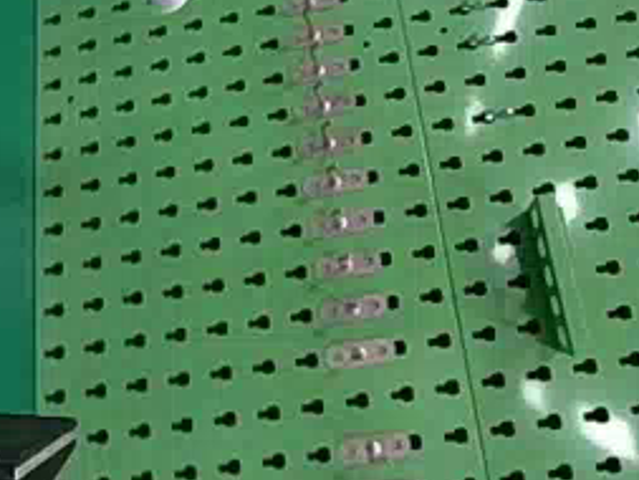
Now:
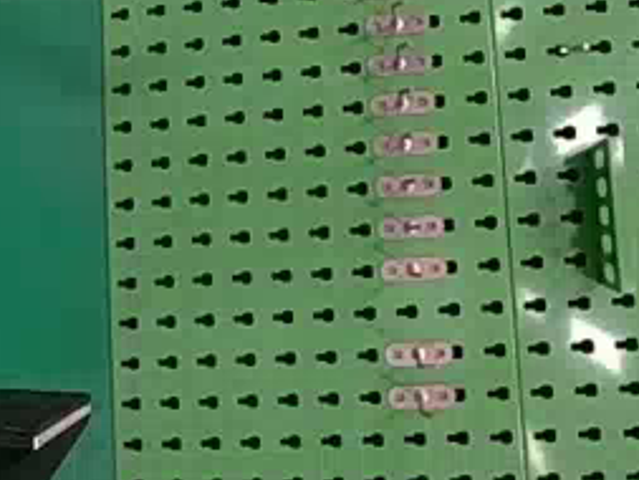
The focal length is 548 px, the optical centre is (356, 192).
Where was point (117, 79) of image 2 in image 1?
[49, 182]
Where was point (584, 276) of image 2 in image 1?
[540, 344]
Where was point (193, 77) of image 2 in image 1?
[125, 174]
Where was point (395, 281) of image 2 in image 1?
[342, 369]
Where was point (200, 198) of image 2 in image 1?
[134, 297]
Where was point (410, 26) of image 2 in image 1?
[337, 107]
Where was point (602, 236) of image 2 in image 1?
[550, 298]
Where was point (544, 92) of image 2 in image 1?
[475, 159]
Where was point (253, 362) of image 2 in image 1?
[194, 475]
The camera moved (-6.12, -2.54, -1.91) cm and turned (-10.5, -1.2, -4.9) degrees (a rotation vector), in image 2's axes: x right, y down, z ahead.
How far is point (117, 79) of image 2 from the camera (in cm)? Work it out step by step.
In image 1: (49, 182)
Lens distortion: small
Corrected for the turn = (49, 182) rotated by (10.5, 1.2, 4.9) degrees = (63, 55)
Disparity in x = 63 - 117 = -54 px
Pixels from centre = 63 - 356 = -293 px
Depth = (focal length * move right - pixels from centre * move ahead) / disparity = (548 * (-6.12) - (-293) * (-1.91)) / (-54) = (-3353.76 - 559.63) / (-54) = -3913.39 / (-54) = 72.5 cm
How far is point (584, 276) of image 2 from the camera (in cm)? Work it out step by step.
In image 1: (540, 344)
Lens distortion: small
Corrected for the turn = (540, 344) rotated by (10.5, 1.2, 4.9) degrees = (537, 256)
Disparity in x = 537 - 584 = -47 px
Pixels from centre = 537 - 356 = 181 px
Depth = (focal length * move right - pixels from centre * move ahead) / disparity = (548 * (-6.12) - 181 * (-1.91)) / (-47) = (-3353.76 - (-345.71)) / (-47) = -3008.05 / (-47) = 64.0 cm
